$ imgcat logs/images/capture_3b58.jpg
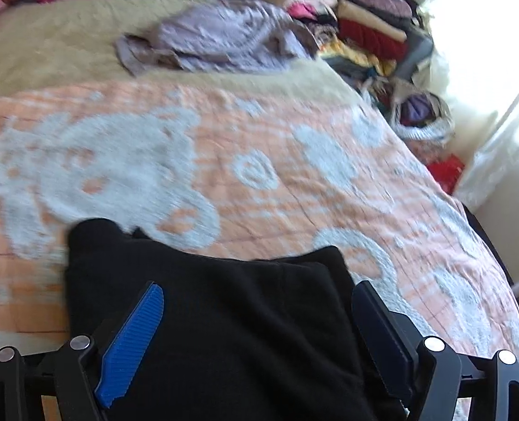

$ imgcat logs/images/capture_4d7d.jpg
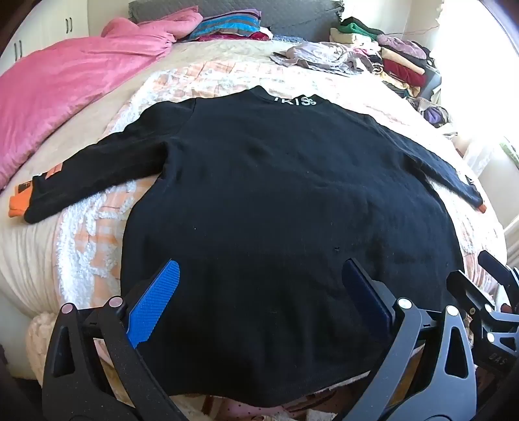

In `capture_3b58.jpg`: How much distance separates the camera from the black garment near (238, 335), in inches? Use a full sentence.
The range from the camera to the black garment near (238, 335) is 6.6 inches.
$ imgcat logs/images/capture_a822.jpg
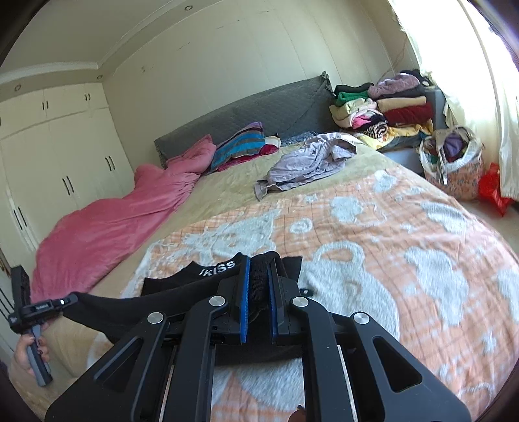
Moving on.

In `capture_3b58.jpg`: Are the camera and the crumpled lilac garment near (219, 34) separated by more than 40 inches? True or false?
False.
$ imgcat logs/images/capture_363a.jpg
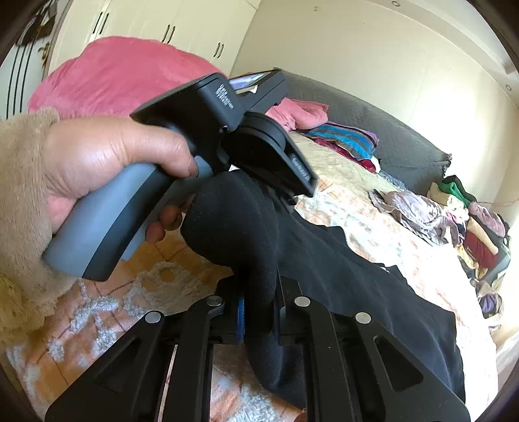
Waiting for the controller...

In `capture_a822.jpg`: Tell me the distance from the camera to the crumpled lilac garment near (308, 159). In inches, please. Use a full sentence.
Measured from the camera, the crumpled lilac garment near (308, 159) is 33.0 inches away.
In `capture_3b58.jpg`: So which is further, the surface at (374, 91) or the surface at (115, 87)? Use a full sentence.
From the camera's viewpoint, the farther of the surface at (374, 91) and the surface at (115, 87) is the surface at (374, 91).
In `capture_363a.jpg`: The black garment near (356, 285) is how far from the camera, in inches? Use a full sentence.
Measured from the camera, the black garment near (356, 285) is 7.4 inches away.
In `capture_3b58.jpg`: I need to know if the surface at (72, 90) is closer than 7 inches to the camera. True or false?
False.
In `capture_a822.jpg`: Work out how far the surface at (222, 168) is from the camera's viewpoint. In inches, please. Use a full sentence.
From where the picture was taken, the surface at (222, 168) is about 69.6 inches away.
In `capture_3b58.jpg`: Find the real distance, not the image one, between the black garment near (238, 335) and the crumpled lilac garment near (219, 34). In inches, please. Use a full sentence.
The black garment near (238, 335) and the crumpled lilac garment near (219, 34) are 24.1 inches apart.
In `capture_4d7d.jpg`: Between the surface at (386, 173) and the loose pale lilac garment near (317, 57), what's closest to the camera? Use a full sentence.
Of the surface at (386, 173) and the loose pale lilac garment near (317, 57), the camera is closer to the surface at (386, 173).
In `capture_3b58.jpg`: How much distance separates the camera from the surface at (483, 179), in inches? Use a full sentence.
Looking through the camera, the surface at (483, 179) is about 45.9 inches away.
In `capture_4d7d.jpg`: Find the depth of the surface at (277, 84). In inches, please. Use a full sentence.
Looking through the camera, the surface at (277, 84) is about 16.9 inches away.
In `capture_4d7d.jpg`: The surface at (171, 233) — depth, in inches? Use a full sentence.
The estimated depth of the surface at (171, 233) from the camera is 6.1 inches.
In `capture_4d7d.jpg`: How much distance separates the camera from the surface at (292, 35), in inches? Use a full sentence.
Seen from the camera, the surface at (292, 35) lies at a depth of 53.5 inches.
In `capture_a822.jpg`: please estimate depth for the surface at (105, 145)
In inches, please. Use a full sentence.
The distance between the lens and the surface at (105, 145) is 81.9 inches.
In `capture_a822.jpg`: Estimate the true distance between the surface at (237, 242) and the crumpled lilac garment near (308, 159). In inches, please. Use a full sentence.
The direct distance between the surface at (237, 242) and the crumpled lilac garment near (308, 159) works out to 20.1 inches.
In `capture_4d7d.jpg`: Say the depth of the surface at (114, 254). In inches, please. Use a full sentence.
The scene depth at the surface at (114, 254) is 6.0 inches.
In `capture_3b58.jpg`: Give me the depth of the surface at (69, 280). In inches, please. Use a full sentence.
As far as I can tell, the surface at (69, 280) is 6.0 inches from the camera.
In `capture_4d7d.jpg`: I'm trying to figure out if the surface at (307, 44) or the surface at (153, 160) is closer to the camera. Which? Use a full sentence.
In the depth comparison of the surface at (307, 44) and the surface at (153, 160), the closer one is the surface at (153, 160).
